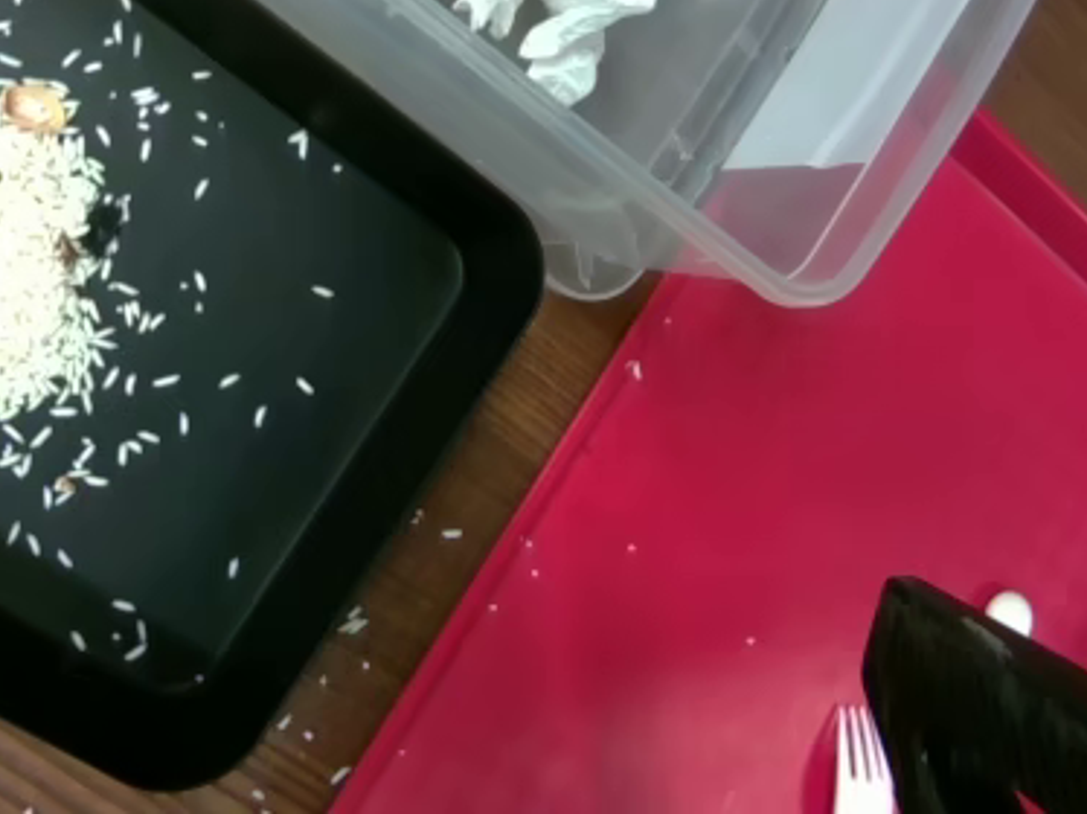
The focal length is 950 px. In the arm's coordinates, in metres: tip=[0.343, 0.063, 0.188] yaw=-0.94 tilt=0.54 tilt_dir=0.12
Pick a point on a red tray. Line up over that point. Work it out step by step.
Red tray: at (986, 431)
Going straight down, the gripper lands at: (229, 411)
Offset right in the image ≈ 0.292 m
Offset up in the image ≈ -0.017 m
Image right, in the arm's axes = (cos(yaw), sin(yaw)) = (cos(-0.94), sin(-0.94)) = (0.590, -0.808)
Image up, in the arm's axes = (-sin(yaw), cos(yaw)) = (0.808, 0.590)
Move = offset right × image right + offset up × image up = 0.292 × (0.590, -0.808) + (-0.017) × (0.808, 0.590) = (0.159, -0.246) m
Target = tip + move = (0.343, 0.063) + (0.159, -0.246) = (0.502, -0.183) m
Length of the move = √(0.159² + (-0.246)²) = 0.293 m
Lined up to begin with (within 0.02 m)? 0.293 ≥ 0.02, so no
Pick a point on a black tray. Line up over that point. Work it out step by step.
Black tray: at (353, 213)
Going straight down, the gripper lands at: (229, 411)
Offset right in the image ≈ 0.038 m
Offset up in the image ≈ 0.060 m
Image right, in the arm's axes = (cos(yaw), sin(yaw)) = (cos(-0.94), sin(-0.94)) = (0.590, -0.808)
Image up, in the arm's axes = (-sin(yaw), cos(yaw)) = (0.808, 0.590)
Move = offset right × image right + offset up × image up = 0.038 × (0.590, -0.808) + 0.060 × (0.808, 0.590) = (0.071, 0.005) m
Target = tip + move = (0.343, 0.063) + (0.071, 0.005) = (0.414, 0.068) m
Length of the move = √(0.071² + 0.005²) = 0.071 m
Lined up to begin with (within 0.02 m)? 0.071 ≥ 0.02, so no
